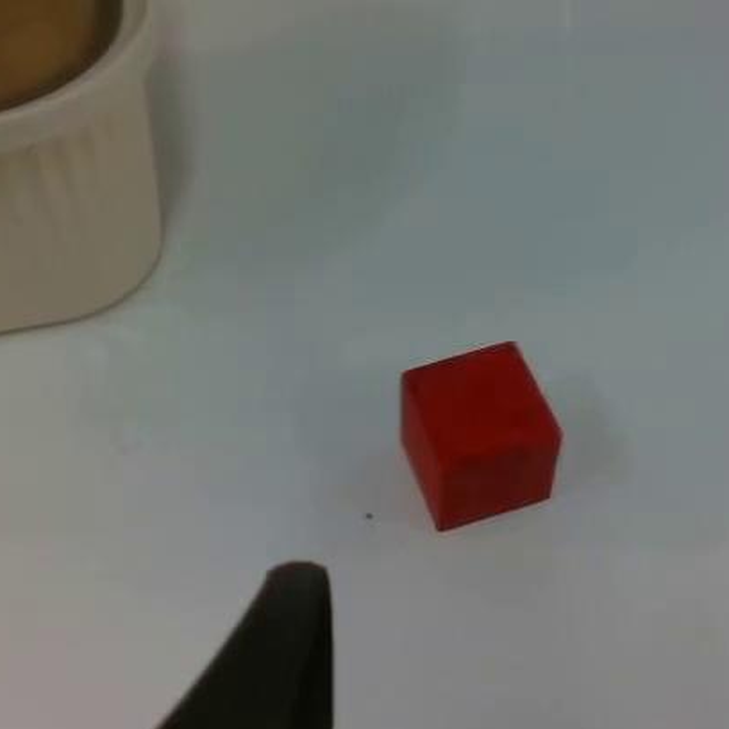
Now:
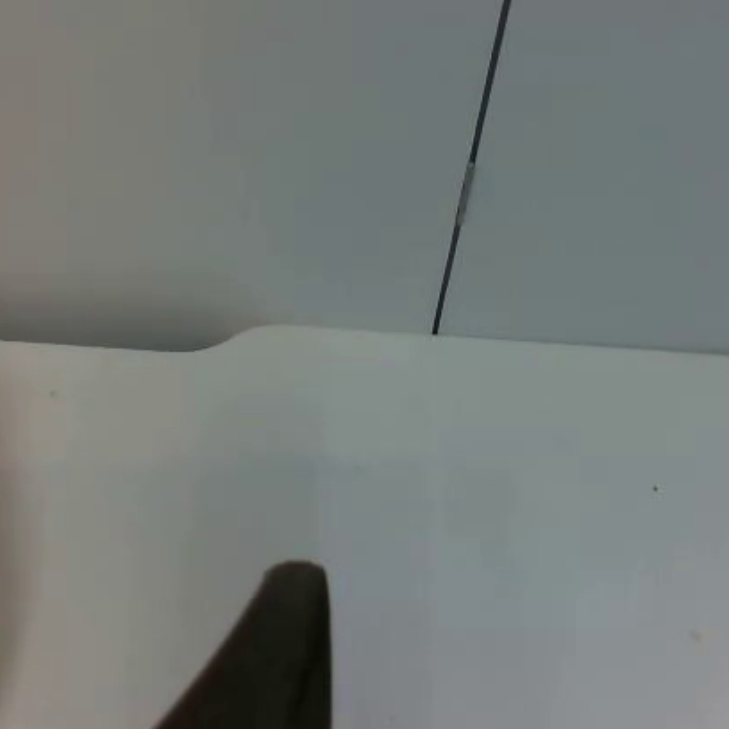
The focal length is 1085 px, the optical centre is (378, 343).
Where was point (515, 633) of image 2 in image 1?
[653, 141]
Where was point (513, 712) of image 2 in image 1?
[653, 192]
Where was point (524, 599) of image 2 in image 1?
[661, 118]
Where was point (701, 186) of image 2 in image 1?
out of view
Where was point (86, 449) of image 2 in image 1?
[240, 33]
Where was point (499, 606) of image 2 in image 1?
[636, 124]
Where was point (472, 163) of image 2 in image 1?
out of view
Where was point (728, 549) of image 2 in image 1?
out of view
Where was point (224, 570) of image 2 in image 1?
[372, 108]
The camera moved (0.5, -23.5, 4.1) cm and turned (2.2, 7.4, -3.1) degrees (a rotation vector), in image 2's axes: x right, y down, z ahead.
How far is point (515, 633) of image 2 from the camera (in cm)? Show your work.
Match in image 1: (653, 141)
Lens distortion: small
Corrected for the turn = (653, 141) rotated by (-2.2, -7.4, 3.1) degrees = (516, 199)
Disparity in y = 199 − 633 = -434 px
Pixels from centre = 199 − 343 = -144 px
Depth = (focal length × move down − pixels from centre × move ahead) / disparity = (1085 × (-23.5) − (-144) × 4.1) / (-434) = (-25497.5 − (-590.4)) / (-434) = -24907.1 / (-434) = 57.4 cm
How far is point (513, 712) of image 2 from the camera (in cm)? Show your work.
Match in image 1: (653, 192)
Lens distortion: small
Corrected for the turn = (653, 192) rotated by (-2.2, -7.4, 3.1) degrees = (513, 248)
Disparity in y = 248 − 712 = -464 px
Pixels from centre = 248 − 343 = -95 px
Depth = (focal length × move down − pixels from centre × move ahead) / disparity = (1085 × (-23.5) − (-95) × 4.1) / (-464) = (-25497.5 − (-389.5)) / (-464) = -25108 / (-464) = 54.1 cm
